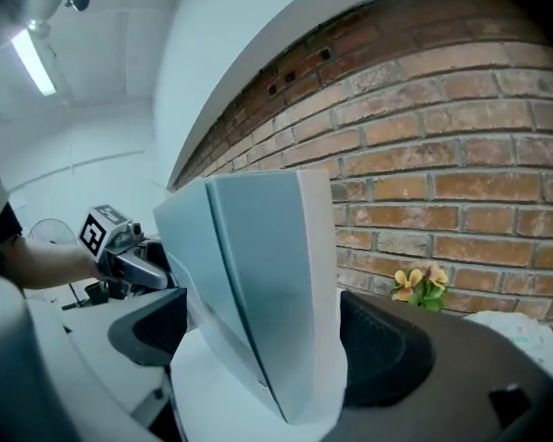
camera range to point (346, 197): 35.2 cm
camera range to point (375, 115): 24.9 cm
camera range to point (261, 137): 49.1 cm
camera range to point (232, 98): 47.1 cm
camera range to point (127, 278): 16.2 cm
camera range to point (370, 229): 32.6 cm
